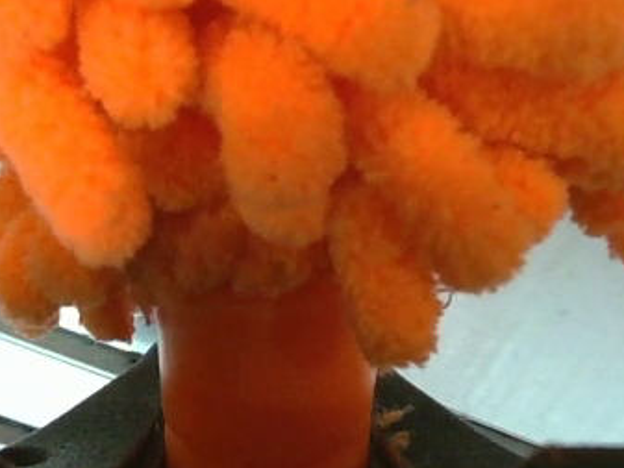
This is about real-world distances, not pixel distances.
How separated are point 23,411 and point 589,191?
0.15 meters

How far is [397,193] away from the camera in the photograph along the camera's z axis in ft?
0.20

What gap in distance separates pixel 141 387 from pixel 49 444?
2.3cm

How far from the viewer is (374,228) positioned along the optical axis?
0.06 meters

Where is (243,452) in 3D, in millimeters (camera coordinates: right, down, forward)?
(-7, 23, 77)

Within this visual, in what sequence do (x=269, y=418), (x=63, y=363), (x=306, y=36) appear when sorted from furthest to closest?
(x=63, y=363) → (x=269, y=418) → (x=306, y=36)

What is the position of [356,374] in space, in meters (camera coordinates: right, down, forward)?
(0.005, 0.015, 0.078)

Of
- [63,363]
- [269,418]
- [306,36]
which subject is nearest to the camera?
[306,36]

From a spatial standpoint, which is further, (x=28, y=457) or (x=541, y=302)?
(x=541, y=302)

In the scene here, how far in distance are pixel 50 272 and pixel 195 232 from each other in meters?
0.01

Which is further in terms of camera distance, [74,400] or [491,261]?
[74,400]

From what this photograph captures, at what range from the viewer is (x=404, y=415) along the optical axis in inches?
3.69

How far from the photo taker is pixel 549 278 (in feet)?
0.59

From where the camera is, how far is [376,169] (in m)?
0.06

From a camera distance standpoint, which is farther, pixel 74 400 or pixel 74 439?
pixel 74 400

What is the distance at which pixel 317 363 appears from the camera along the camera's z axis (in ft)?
0.24

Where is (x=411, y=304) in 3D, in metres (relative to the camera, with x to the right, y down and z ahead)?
(0.009, 0.006, 0.063)

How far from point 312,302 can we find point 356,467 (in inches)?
0.89

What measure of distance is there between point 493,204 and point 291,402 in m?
0.03

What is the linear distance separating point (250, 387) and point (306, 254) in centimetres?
1.7

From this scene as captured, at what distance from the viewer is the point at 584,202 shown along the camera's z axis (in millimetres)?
72

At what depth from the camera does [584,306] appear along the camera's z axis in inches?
7.30

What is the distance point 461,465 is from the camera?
0.254 feet
